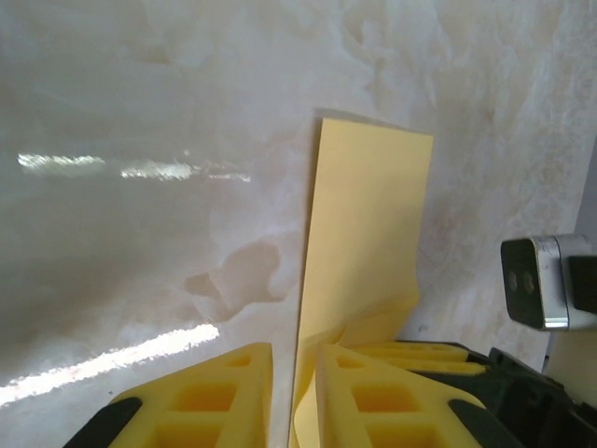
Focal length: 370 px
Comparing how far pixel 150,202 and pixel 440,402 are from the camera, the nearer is pixel 440,402.
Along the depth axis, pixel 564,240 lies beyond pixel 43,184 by 5.4 cm.
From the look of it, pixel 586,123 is 45.0 cm from the camera.
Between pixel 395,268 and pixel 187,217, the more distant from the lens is pixel 395,268.
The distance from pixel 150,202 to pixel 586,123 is 54.6 cm.
